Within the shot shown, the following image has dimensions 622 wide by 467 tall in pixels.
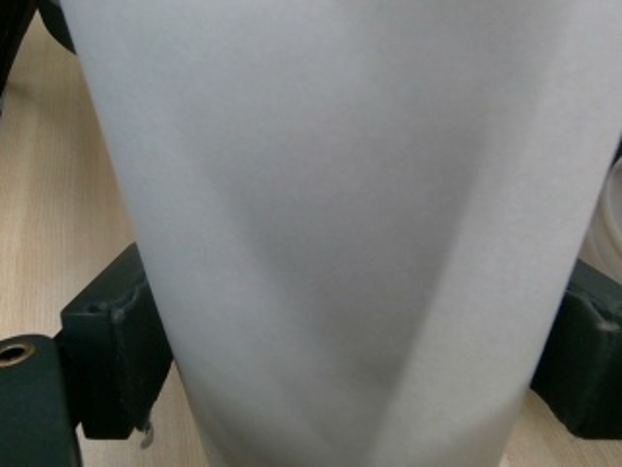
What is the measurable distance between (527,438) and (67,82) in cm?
37.0

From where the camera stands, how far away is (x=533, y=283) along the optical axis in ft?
0.180

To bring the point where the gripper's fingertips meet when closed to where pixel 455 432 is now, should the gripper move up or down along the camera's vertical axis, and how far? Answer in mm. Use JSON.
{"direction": "down", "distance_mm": 22}

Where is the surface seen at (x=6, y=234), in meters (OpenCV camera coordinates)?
(-0.179, 0.001, 0.242)

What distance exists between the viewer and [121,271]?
7.8 centimetres

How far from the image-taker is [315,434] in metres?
0.063

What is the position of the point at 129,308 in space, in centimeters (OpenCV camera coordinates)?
(-3.0, 1.2, 6.9)

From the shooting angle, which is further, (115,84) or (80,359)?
(80,359)

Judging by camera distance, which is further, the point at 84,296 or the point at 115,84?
the point at 84,296

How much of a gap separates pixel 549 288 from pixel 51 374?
0.070 meters

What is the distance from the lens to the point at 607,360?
0.221ft

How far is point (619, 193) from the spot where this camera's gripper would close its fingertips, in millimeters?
107

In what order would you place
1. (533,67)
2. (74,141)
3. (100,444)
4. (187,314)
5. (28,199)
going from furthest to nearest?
1. (74,141)
2. (28,199)
3. (100,444)
4. (187,314)
5. (533,67)

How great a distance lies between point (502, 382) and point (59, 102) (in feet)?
1.120

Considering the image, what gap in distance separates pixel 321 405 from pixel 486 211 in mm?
35

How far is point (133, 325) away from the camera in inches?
2.77

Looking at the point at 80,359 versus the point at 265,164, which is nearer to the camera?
the point at 265,164

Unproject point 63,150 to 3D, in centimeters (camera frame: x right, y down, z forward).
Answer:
(-16.6, -5.5, 27.7)

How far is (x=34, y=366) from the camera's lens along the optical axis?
60 millimetres

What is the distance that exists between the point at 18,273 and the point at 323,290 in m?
0.242

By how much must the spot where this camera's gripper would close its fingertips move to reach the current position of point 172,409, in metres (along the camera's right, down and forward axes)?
(-0.070, 0.072, 0.079)

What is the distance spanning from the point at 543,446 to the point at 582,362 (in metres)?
0.145

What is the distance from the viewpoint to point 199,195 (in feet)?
0.156

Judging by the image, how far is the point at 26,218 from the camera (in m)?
0.248

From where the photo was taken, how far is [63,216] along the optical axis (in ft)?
0.815

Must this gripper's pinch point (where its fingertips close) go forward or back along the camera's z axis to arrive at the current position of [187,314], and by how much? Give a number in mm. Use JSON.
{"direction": "back", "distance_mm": 52}

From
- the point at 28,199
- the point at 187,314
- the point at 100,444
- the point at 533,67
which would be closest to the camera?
the point at 533,67
